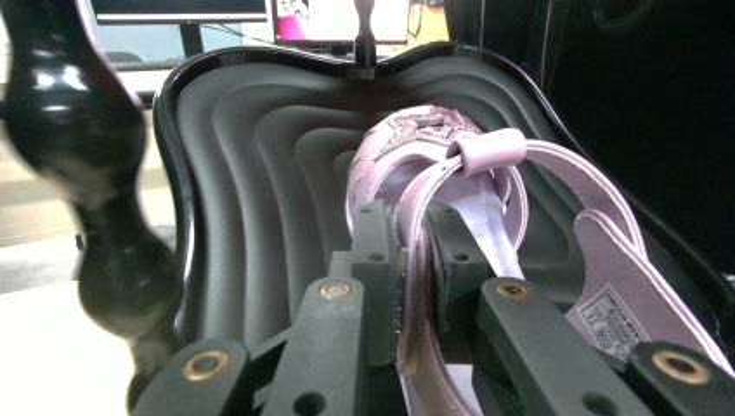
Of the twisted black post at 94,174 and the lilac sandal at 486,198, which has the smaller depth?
twisted black post

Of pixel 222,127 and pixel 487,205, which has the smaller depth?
pixel 487,205

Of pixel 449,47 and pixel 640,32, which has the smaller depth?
pixel 449,47

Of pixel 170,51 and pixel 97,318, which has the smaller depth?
pixel 97,318

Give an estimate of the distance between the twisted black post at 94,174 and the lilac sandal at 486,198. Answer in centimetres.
12

